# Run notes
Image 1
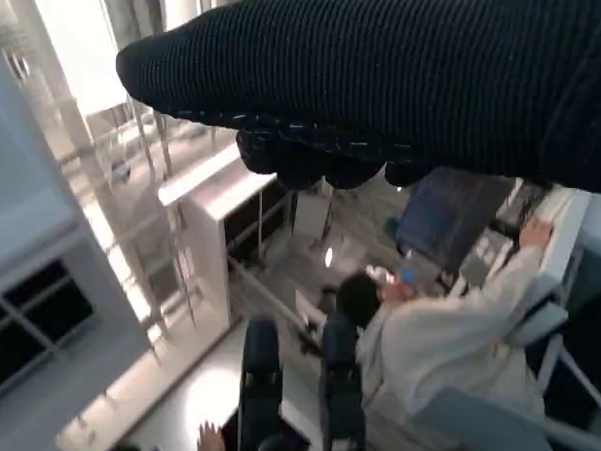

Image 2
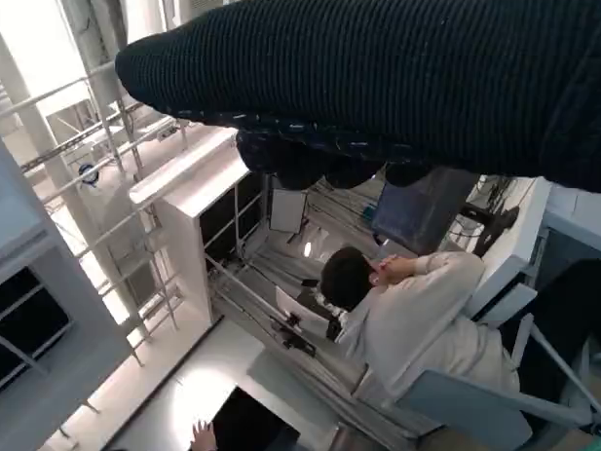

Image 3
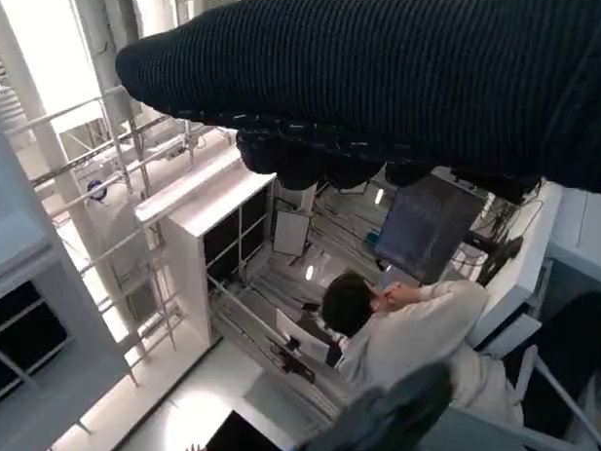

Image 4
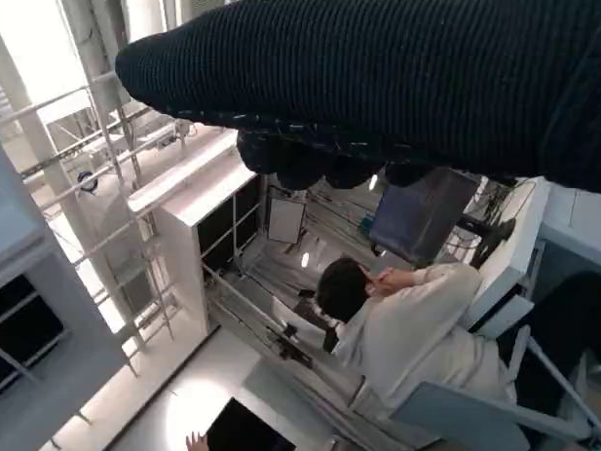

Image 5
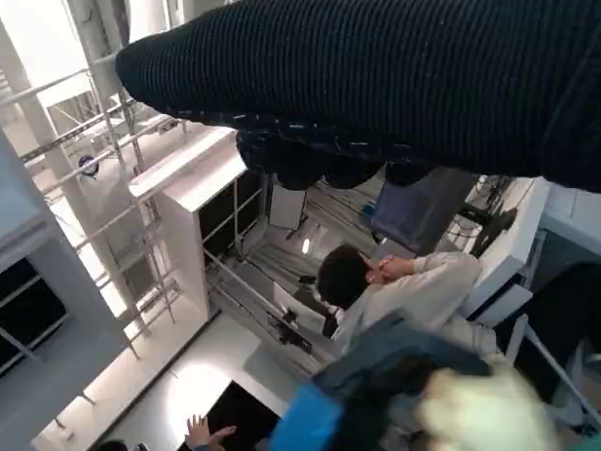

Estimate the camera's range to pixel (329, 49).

That's 9.0 cm.

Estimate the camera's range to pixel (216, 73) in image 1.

Approximately 7.3 cm.

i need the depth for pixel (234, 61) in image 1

The depth is 7.1 cm.

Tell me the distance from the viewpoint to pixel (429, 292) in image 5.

115.5 cm or so.

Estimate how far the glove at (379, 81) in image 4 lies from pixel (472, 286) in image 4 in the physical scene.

Approximately 114.5 cm.

